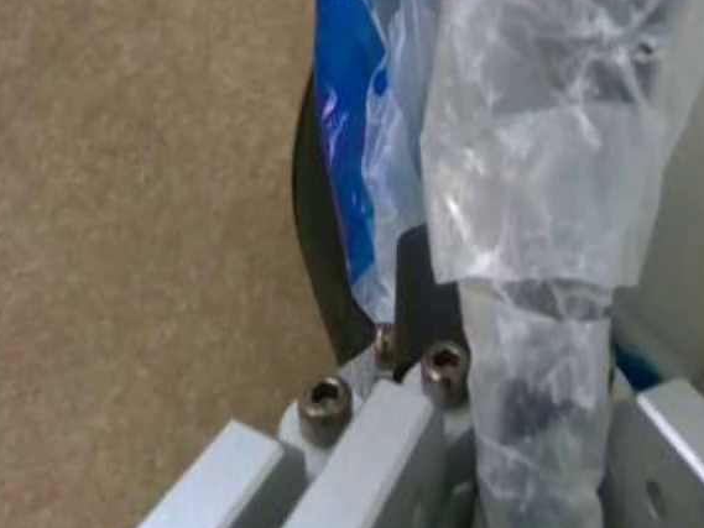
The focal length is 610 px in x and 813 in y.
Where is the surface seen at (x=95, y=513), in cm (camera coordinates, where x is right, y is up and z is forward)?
(-13.4, -9.8, 33.9)

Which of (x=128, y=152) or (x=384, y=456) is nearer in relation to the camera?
(x=384, y=456)

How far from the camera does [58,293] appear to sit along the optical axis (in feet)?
1.17

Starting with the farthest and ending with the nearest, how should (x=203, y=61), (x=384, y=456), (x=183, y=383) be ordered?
(x=203, y=61) → (x=183, y=383) → (x=384, y=456)

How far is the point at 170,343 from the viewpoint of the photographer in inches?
14.39

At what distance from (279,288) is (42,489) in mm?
147

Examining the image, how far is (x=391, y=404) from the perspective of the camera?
9.0cm

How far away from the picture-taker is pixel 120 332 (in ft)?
1.18

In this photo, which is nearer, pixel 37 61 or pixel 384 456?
pixel 384 456

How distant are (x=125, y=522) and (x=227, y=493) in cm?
29.4

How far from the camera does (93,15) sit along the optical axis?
1.294ft

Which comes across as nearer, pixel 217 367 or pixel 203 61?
pixel 217 367

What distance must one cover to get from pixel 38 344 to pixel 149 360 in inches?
2.21

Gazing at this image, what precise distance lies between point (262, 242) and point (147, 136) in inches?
3.38

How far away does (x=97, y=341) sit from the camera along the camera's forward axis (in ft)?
1.17

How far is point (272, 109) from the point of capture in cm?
41.2

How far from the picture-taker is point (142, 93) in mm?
391

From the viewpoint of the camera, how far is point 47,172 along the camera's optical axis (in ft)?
1.21

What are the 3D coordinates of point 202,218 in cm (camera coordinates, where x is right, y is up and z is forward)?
(-9.1, 2.2, 38.5)

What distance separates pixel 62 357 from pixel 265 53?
19.0 centimetres

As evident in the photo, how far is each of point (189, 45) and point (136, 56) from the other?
0.109ft

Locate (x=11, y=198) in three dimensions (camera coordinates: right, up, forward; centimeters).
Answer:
(-19.1, 2.9, 36.0)

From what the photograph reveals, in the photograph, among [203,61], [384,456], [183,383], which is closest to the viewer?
[384,456]
